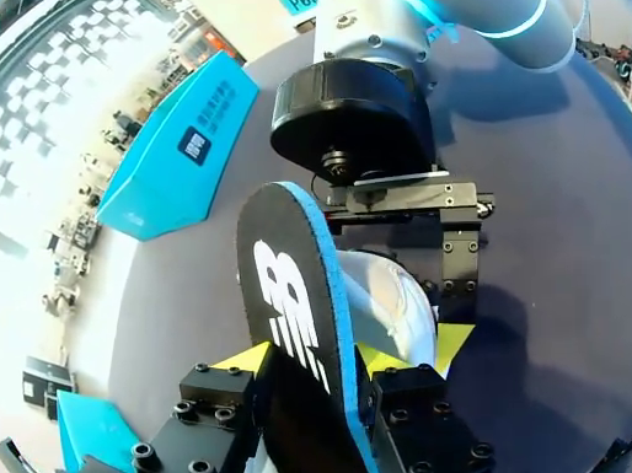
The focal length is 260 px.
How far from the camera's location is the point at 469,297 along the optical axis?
113mm

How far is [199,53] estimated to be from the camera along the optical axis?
3001mm

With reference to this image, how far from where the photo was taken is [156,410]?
27.2cm

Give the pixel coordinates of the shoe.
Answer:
(395, 302)

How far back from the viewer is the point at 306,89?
9.2 centimetres

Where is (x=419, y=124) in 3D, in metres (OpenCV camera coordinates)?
(0.048, -0.052, 0.106)

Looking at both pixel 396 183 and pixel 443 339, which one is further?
pixel 396 183

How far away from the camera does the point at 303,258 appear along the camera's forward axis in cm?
8.8

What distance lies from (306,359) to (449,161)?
0.21 meters

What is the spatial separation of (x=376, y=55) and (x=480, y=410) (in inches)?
9.61

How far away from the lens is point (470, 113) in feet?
0.72

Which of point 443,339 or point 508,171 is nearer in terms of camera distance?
point 443,339

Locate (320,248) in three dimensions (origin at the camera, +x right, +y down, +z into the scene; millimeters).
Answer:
(1, 4, 82)

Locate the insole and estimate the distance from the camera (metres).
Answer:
(288, 302), 0.096 metres

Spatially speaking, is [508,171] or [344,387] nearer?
[344,387]

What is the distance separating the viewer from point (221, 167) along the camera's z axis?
0.42 m

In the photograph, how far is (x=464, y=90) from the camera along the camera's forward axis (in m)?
0.24

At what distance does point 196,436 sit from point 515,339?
187 millimetres

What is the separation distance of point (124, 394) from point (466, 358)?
56.6 centimetres
